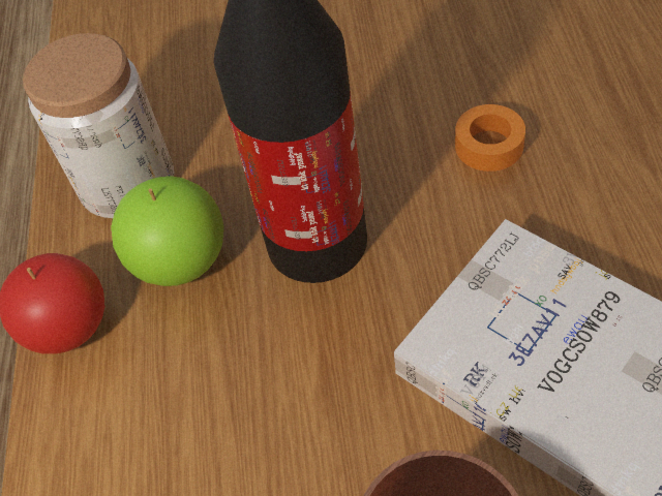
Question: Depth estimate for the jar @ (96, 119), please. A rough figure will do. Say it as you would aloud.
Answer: fifty-eight centimetres

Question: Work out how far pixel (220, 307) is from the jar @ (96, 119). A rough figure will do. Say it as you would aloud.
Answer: sixteen centimetres

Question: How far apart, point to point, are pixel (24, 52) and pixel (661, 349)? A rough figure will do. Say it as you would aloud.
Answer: one hundred eighty-two centimetres

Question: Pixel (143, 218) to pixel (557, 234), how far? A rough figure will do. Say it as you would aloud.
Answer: thirty centimetres

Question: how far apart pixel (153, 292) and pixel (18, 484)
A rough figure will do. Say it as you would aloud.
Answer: sixteen centimetres

